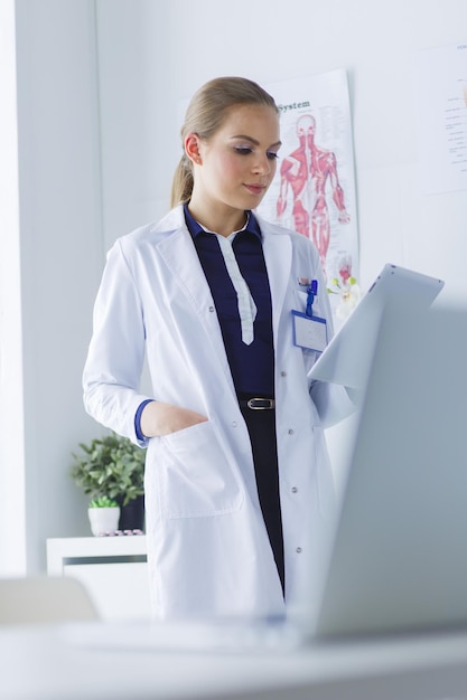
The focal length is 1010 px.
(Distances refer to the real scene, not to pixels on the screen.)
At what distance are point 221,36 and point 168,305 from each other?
2070mm

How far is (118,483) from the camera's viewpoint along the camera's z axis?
10.7 feet

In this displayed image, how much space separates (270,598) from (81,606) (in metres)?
0.53

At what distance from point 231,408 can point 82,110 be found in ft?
7.55

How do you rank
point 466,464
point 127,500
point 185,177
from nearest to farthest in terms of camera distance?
point 466,464
point 185,177
point 127,500

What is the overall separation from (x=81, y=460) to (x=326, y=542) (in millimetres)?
3061

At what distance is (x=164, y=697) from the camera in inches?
10.1

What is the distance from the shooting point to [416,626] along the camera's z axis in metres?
0.41

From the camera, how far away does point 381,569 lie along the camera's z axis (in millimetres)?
414

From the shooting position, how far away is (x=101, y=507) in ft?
10.4

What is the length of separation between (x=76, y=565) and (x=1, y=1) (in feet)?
6.24

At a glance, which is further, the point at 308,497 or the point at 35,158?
the point at 35,158

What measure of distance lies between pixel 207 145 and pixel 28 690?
1798 mm

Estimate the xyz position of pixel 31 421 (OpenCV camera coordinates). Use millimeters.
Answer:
(-648, 229, 3242)

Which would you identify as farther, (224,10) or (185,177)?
(224,10)

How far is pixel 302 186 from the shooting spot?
342 centimetres

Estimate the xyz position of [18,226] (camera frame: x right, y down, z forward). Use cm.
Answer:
(-70, -40, 327)

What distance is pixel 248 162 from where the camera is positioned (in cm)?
193

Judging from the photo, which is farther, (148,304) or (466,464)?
(148,304)

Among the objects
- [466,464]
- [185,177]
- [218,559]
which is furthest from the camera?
[185,177]

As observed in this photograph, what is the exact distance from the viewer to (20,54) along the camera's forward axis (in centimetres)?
340

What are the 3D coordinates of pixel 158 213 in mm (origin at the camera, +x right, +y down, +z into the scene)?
(-272, -497, 3652)

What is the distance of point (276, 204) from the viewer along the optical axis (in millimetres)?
3461
